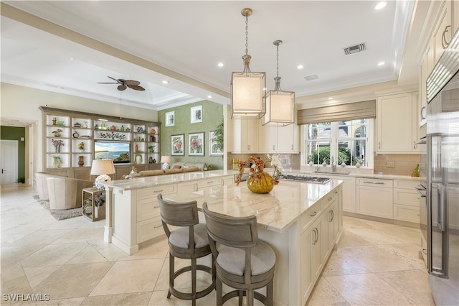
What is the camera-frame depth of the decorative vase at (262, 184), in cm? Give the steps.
Edge pixels: (246, 183), (274, 183)
Real size across the line of sight ≈ 31.5 cm
Size in pixels = 274 - 246 = 28 px
Focal length ≈ 200 px
Depth = focal length * real size / size in pixels = 200 * 31.5 / 28 = 225.0 cm
